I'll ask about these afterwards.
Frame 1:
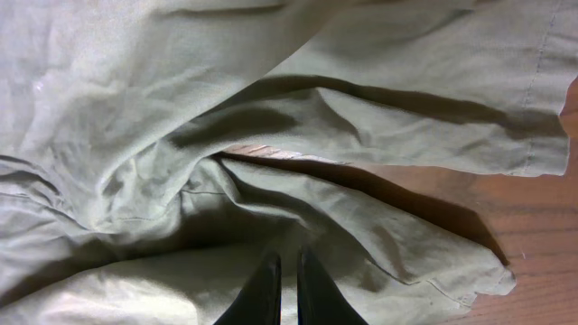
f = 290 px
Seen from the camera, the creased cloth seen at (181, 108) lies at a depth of 17.7cm.
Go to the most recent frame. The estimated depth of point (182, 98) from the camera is 17.7cm.
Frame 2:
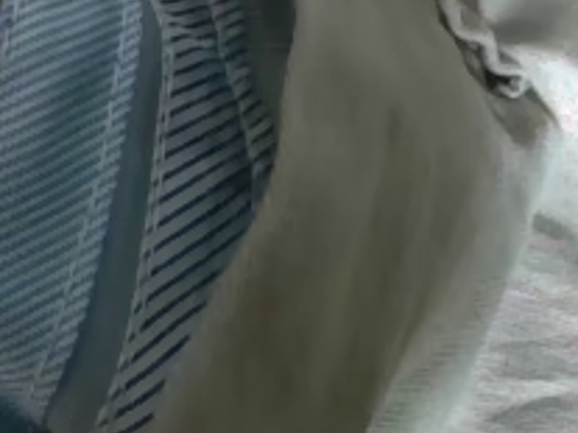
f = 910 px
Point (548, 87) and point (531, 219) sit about 2.6cm from each other.
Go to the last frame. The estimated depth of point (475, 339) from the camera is 18.4cm.
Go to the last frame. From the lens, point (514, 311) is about 18.8cm away.
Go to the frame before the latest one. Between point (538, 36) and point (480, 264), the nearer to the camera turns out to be point (538, 36).
